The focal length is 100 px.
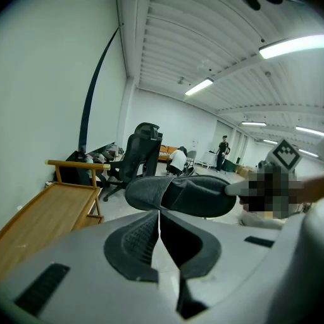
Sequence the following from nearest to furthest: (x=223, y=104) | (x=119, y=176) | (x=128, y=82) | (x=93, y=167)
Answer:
(x=93, y=167), (x=119, y=176), (x=128, y=82), (x=223, y=104)

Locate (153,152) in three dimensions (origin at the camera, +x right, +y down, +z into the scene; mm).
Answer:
(-121, -140, 1343)

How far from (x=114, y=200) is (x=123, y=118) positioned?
7.552 ft

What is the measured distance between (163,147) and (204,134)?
2199 millimetres

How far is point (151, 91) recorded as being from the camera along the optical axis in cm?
326.8

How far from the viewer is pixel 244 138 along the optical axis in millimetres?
5019

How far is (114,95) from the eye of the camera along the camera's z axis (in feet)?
5.349

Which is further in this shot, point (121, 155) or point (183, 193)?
point (121, 155)

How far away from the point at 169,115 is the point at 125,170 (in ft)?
11.273

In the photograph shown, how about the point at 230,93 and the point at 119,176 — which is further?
the point at 230,93

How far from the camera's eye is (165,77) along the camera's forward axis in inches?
97.48

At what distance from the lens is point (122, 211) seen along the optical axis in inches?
43.95

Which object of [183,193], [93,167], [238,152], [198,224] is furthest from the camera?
[238,152]

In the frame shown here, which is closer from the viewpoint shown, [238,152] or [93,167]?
[93,167]

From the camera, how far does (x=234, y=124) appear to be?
14.874 feet

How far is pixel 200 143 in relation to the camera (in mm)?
4454

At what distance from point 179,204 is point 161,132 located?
12.766 ft

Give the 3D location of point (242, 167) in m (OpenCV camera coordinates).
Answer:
(4.806, 0.312, 4.784)

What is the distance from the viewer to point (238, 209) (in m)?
1.565

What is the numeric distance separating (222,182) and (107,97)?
6.377 feet

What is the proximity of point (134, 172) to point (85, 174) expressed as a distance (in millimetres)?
609

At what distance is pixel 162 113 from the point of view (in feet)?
12.042

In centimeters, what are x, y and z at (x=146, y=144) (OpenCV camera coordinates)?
(-17.8, -21.1, 112.4)
